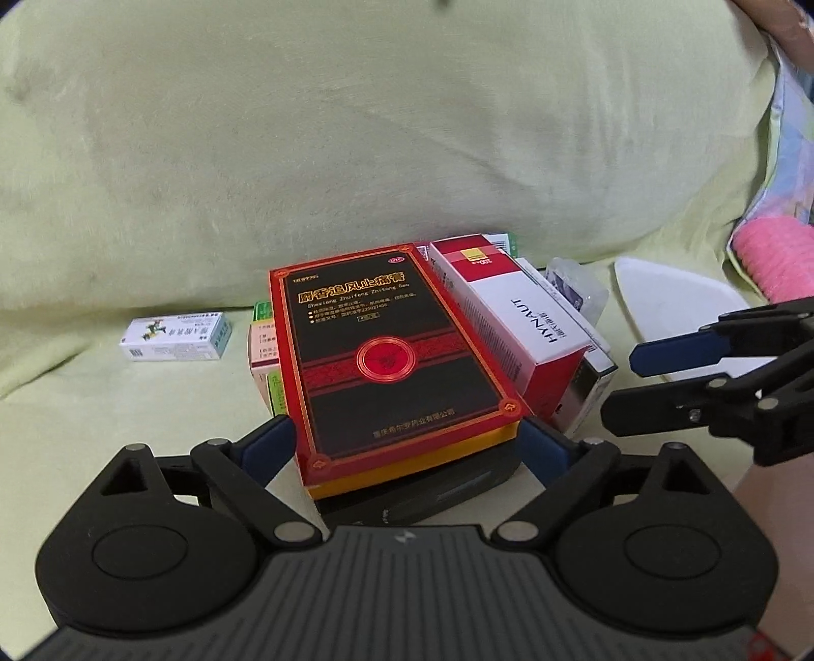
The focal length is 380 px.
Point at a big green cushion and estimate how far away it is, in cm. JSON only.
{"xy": [356, 152], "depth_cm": 25.6}
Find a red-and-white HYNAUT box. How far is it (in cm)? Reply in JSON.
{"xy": [514, 325], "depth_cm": 21.0}
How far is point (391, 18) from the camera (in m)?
0.19
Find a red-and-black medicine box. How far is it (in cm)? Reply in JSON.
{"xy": [386, 356], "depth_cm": 20.1}
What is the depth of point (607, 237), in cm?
39.7
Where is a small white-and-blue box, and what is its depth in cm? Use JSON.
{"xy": [175, 338], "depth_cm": 30.9}
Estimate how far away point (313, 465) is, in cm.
15.4
